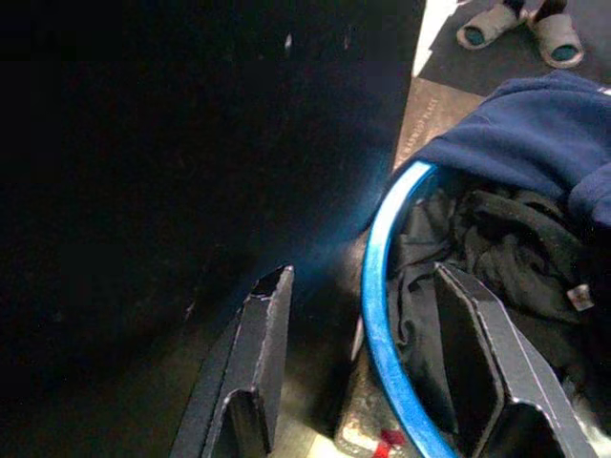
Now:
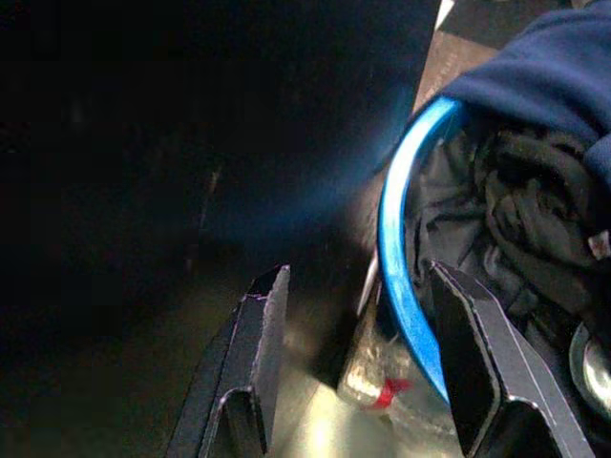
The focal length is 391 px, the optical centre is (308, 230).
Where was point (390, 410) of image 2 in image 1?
out of view
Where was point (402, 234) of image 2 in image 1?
[385, 297]
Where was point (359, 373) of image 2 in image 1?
[354, 426]
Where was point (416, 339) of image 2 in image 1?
[402, 406]
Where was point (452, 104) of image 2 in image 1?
[428, 166]
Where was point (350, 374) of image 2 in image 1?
[346, 427]
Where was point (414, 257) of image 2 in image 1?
[398, 319]
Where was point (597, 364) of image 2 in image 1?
[586, 420]
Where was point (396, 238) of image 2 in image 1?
[379, 300]
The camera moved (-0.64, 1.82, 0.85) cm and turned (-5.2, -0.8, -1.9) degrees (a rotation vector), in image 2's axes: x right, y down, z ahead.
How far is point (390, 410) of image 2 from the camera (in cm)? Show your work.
In image 1: out of view, so can't triangulate
Estimated depth ~ 46.3 cm
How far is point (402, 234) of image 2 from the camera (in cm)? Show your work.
In image 1: (385, 297)
Lens distortion: small
Corrected for the turn = (385, 297) rotated by (5.2, 0.8, 1.9) degrees = (388, 264)
Parallax in y = 264 - 234 = 30 px
Pixels from centre = 264 - 230 = 34 px
Depth = (focal length * move down - pixels from centre * move ahead) / parallax = (391 * 1.82 - 34 * 0.85) / 30 = (711.62 - 28.9) / 30 = 682.72 / 30 = 22.8 cm
